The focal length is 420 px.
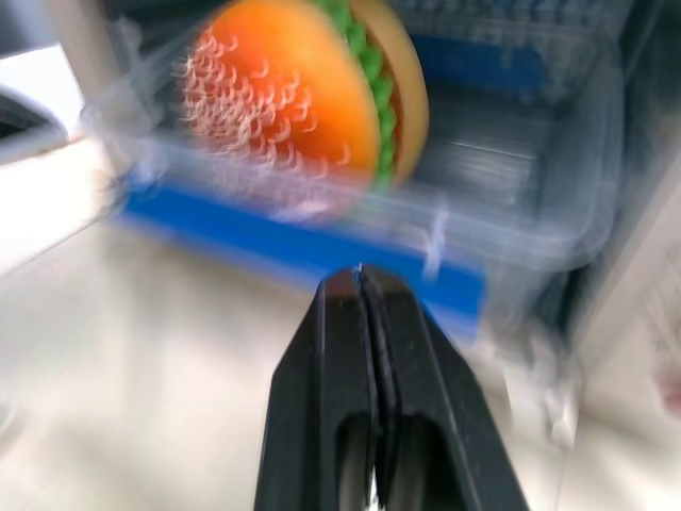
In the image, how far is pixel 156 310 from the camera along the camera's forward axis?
0.730 ft

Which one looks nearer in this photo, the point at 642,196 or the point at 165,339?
the point at 642,196

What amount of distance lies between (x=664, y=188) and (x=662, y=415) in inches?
4.11

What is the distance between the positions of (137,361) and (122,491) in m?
0.060

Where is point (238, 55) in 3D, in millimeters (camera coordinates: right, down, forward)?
(-39, -82, 174)

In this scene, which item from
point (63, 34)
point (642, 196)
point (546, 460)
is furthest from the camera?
point (63, 34)

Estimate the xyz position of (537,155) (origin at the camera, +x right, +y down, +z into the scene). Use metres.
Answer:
(0.122, -0.058, 0.251)

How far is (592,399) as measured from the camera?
0.167 metres

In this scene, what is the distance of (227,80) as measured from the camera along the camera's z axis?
18.1cm

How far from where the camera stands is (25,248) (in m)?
0.272

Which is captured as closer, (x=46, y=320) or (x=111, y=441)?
(x=111, y=441)

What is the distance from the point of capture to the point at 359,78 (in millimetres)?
164

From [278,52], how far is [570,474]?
0.194 metres

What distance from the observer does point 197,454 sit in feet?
0.543

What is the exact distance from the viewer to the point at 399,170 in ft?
0.616

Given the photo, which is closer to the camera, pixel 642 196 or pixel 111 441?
pixel 642 196

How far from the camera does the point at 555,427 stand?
161 mm

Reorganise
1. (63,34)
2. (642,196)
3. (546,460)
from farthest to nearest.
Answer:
(63,34), (546,460), (642,196)

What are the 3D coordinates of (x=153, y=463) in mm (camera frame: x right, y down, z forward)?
(-70, 82, 163)

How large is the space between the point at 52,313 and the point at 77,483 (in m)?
0.104

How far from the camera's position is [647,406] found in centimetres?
15.9

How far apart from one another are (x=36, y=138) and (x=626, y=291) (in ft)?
1.447

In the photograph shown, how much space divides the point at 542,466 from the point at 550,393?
2.8 cm
